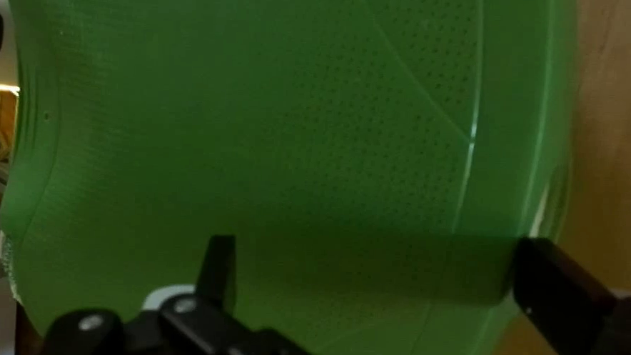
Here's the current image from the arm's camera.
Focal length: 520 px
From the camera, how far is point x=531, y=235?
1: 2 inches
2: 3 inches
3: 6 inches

3

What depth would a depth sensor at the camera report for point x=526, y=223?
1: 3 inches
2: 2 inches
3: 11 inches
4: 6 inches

4

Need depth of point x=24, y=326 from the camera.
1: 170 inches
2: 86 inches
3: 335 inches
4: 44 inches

2

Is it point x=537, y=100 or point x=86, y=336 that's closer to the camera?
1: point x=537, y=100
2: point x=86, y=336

2

